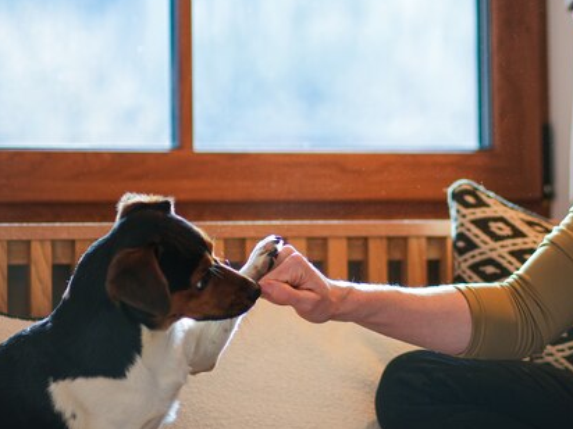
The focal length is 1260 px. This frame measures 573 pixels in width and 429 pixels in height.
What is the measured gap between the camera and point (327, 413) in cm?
188

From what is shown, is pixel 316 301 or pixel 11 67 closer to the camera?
pixel 316 301

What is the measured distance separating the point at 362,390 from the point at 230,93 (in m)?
0.78

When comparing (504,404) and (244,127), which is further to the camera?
(244,127)

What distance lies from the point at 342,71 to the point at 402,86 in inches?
5.1

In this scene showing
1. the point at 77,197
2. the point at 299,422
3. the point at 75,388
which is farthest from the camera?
the point at 77,197

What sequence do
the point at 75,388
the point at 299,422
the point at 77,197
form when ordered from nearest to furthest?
the point at 75,388 < the point at 299,422 < the point at 77,197

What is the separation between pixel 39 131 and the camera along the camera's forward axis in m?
2.38

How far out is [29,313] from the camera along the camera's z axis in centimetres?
217

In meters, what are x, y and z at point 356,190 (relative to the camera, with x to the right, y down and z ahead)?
(0.14, -0.05, 2.46)

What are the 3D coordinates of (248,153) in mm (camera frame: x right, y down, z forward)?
(-73, -118, 2417)

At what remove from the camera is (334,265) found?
7.24 ft

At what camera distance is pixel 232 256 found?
217 centimetres

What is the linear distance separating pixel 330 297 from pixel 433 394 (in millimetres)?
287

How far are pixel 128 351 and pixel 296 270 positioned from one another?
8.9 inches

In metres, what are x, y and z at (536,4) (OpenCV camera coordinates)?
(0.52, -0.43, 2.56)

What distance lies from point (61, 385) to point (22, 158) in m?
0.88

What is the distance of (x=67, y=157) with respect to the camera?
2.34m

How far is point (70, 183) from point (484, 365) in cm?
93

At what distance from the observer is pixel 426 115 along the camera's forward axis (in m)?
2.56

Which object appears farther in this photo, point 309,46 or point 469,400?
point 309,46

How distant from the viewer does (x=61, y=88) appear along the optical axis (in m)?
2.40

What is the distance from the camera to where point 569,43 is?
8.09 ft
